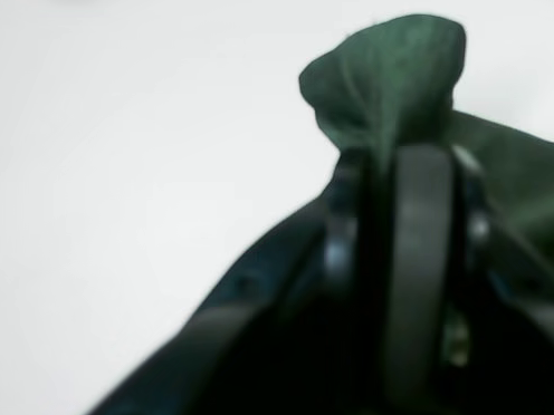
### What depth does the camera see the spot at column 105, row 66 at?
0.251 meters

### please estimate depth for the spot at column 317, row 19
0.242 meters

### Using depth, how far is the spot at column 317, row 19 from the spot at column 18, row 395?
0.167 meters

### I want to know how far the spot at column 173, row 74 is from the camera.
0.244 meters

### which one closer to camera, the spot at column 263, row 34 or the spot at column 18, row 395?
the spot at column 18, row 395

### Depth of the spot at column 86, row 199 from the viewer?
0.231 meters

